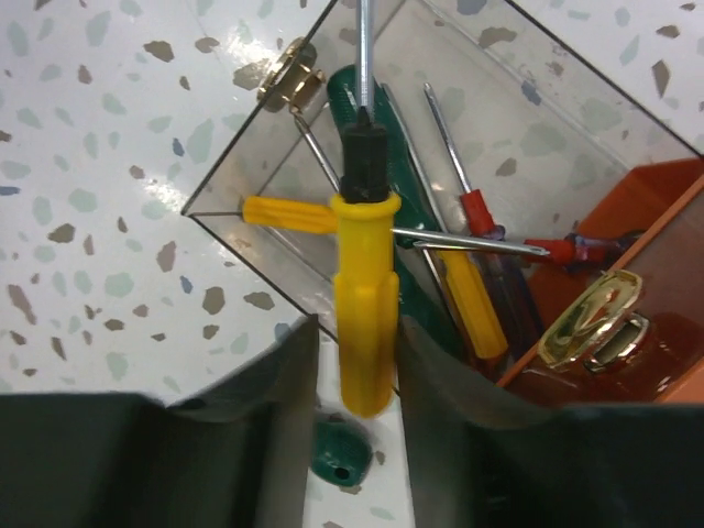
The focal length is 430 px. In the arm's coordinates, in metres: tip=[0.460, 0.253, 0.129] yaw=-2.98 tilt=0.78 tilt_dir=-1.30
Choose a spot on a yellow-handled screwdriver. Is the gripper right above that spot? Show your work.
Yellow-handled screwdriver: at (363, 274)
Going straight down, the gripper lands at: (356, 322)
Gap right in the picture: about 0.004 m
Gap up in the picture: about 0.019 m
Picture right, in the arm's axes = (cos(yaw), sin(yaw)) = (cos(-2.98), sin(-2.98)) = (-0.987, -0.161)
Picture up, in the arm's axes = (-sin(yaw), cos(yaw)) = (0.161, -0.987)
Move = gap right * picture right + gap up * picture up = 0.004 * (-0.987, -0.161) + 0.019 * (0.161, -0.987) = (-0.001, -0.019) m
Goal = tip + move = (0.460, 0.253) + (-0.001, -0.019) = (0.459, 0.234) m
Length of the move = sqrt((-0.001)^2 + (-0.019)^2) = 0.019 m
Lined up (within 0.02 m)? 0.019 < 0.02, so yes
